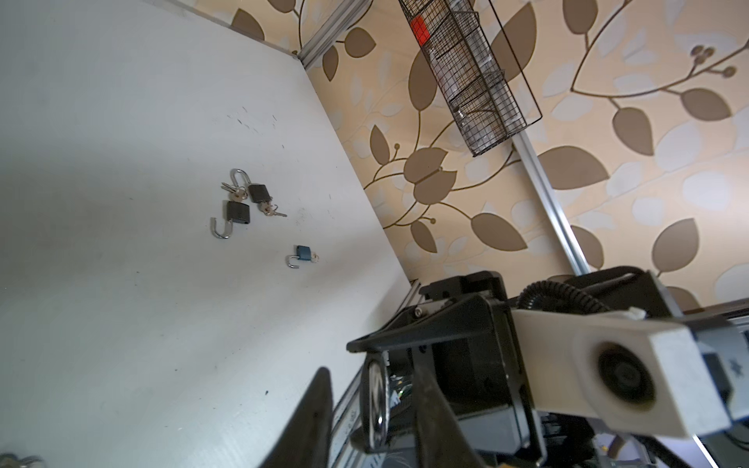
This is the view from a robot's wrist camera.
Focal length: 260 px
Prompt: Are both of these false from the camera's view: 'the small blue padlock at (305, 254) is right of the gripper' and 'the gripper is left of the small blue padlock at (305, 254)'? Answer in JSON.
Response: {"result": "yes"}

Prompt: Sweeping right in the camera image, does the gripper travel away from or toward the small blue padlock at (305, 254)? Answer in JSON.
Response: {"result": "away from"}

